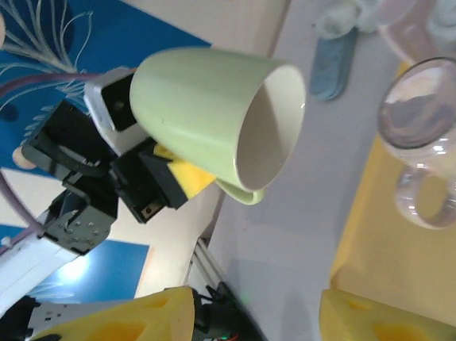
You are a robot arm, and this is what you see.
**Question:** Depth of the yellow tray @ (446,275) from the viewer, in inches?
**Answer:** 11.7 inches

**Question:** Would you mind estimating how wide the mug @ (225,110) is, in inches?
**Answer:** 3.2 inches

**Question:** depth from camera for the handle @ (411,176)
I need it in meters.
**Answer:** 0.247 meters

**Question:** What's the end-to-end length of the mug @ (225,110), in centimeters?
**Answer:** 11.9 centimeters

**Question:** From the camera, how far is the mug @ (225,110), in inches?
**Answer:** 6.6 inches

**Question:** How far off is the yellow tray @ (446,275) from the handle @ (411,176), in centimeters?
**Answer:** 12.2 centimeters

